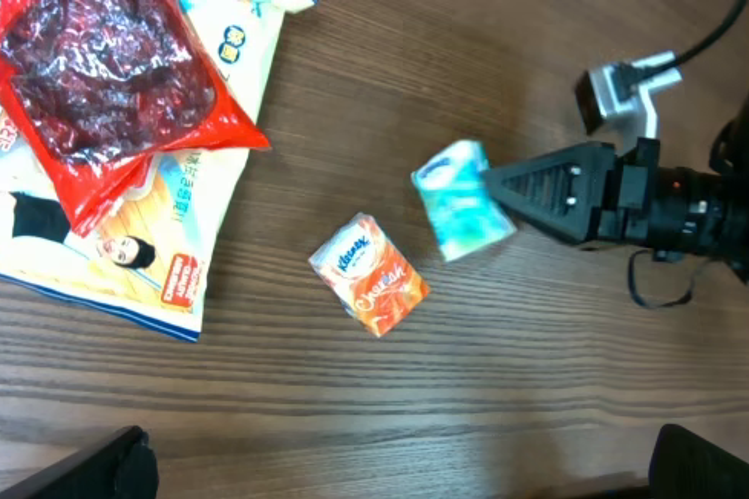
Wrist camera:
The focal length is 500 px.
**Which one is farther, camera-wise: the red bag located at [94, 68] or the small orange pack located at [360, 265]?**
The small orange pack.

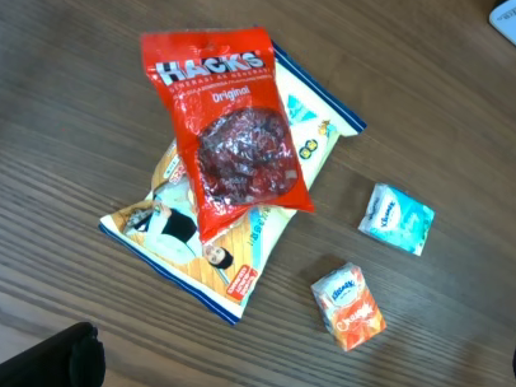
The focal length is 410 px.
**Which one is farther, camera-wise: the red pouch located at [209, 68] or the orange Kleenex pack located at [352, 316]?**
The orange Kleenex pack.

